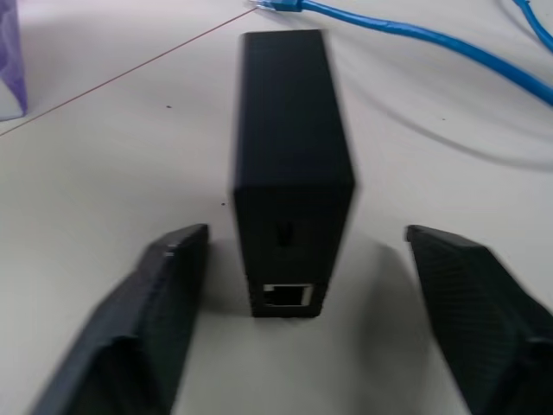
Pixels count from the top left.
> The small black box at pixel [289, 187] and the surface at [429, 245]: which one is nearer to the camera?
(A) the surface at [429, 245] (B) the small black box at pixel [289, 187]
(B)
> The surface at [32, 136] and the surface at [343, 354]: which one is nearer to the camera?
(A) the surface at [343, 354] (B) the surface at [32, 136]
(A)
> Any idea how far the small black box at pixel [289, 187] is from the surface at [343, 354]?
(A) 18mm (B) 54mm (C) 11mm (D) 31mm
(B)
> In the actual world, the surface at [319, 371] is how far from the surface at [32, 136]?
(A) 557mm (B) 286mm (C) 147mm
(C)
> From the viewpoint of this shot, is the surface at [319, 371] under 40mm away?
(A) No (B) Yes
(A)
> From the camera, how far is the surface at [139, 264]?
(A) 119mm (B) 204mm (C) 70mm (D) 350mm
(C)
